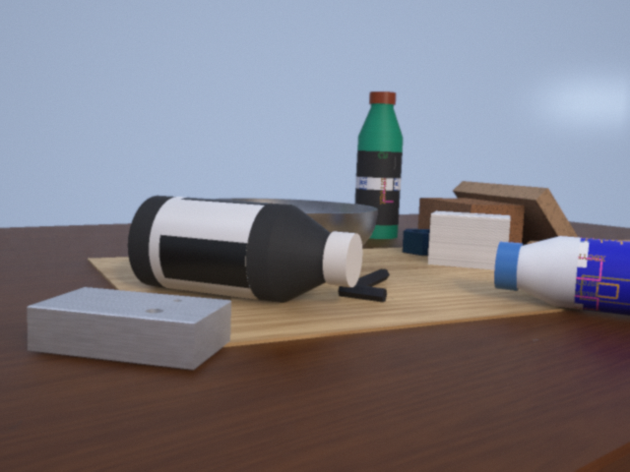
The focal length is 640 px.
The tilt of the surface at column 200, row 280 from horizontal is 53 deg.
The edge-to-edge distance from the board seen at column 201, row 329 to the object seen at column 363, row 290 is 115 millimetres.
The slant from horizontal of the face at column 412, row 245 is 90 deg.
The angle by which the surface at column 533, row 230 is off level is 49 deg.
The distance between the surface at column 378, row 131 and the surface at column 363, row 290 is 346 millimetres.
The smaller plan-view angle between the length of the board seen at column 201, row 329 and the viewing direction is 78 deg.
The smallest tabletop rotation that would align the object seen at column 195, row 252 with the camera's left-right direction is 21 deg.
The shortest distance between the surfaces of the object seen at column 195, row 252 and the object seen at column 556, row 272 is 86 millimetres.
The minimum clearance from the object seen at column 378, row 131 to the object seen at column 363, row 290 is 252 millimetres.
